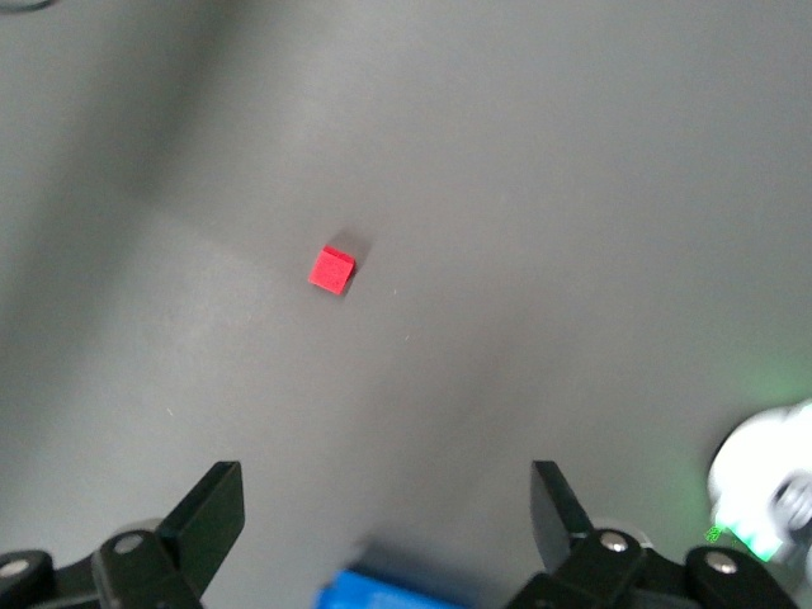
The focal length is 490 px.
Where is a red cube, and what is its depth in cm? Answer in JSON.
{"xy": [334, 265], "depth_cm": 50.6}
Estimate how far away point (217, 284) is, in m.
0.533
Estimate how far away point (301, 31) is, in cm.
47.0
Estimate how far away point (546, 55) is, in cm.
48.9
